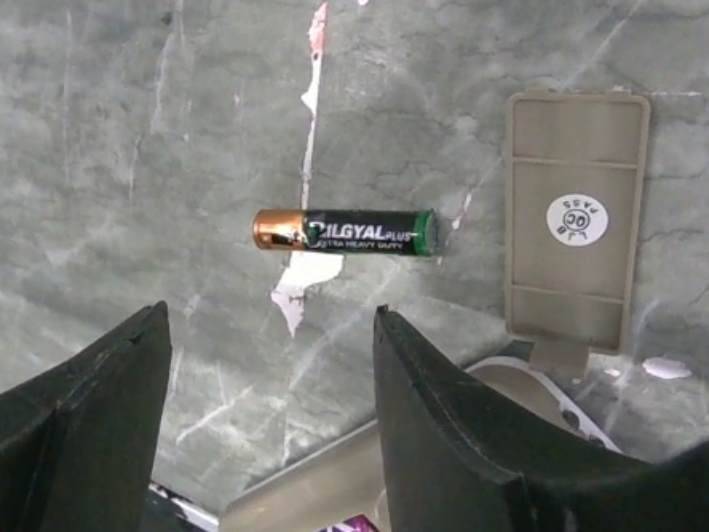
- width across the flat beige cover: 0.024 m
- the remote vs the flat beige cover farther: the remote
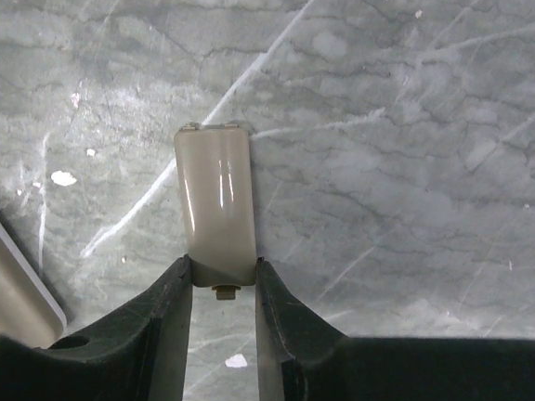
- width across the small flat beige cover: 0.024 m
